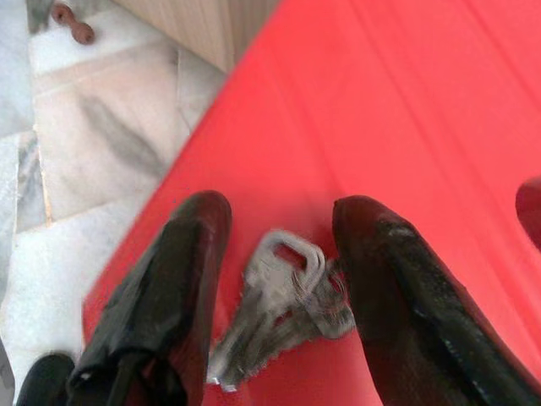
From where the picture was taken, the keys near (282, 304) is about 9.7 cm away.
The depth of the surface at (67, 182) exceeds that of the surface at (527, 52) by 46.8 cm.
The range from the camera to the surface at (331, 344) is 9.9 cm.
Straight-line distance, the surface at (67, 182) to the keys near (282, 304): 62.0 cm.
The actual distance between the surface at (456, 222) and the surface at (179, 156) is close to 9.9 cm.
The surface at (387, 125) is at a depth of 12.1 cm.
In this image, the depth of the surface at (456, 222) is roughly 10.7 cm.
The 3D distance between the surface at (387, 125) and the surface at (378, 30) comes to 4.3 cm.
